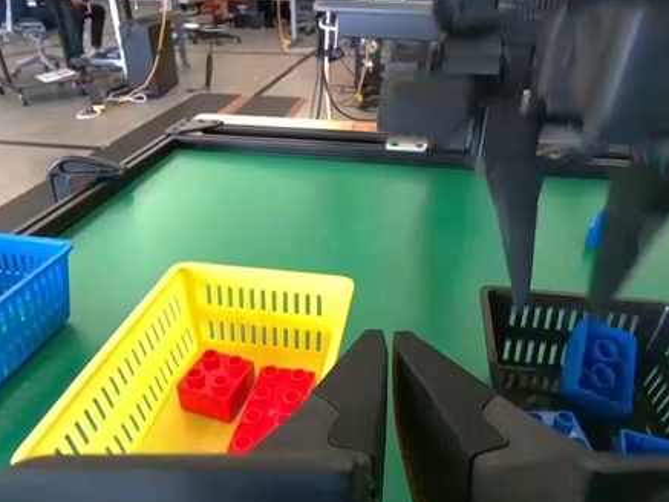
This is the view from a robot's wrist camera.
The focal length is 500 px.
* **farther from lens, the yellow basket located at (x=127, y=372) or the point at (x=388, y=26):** The point at (x=388, y=26)
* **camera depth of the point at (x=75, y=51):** 3.9m
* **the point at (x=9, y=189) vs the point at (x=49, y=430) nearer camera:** The point at (x=49, y=430)
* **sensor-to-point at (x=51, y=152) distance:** 3.0m
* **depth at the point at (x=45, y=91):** 4.1m
